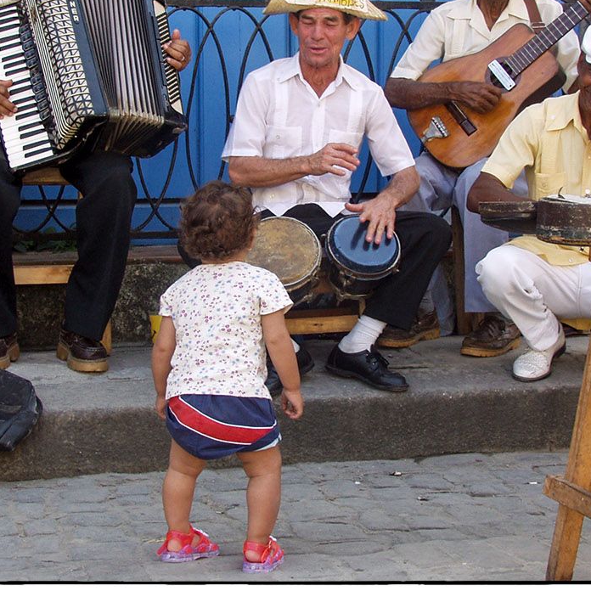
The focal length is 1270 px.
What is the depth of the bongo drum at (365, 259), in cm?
422.7
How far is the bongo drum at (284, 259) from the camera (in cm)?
410.2
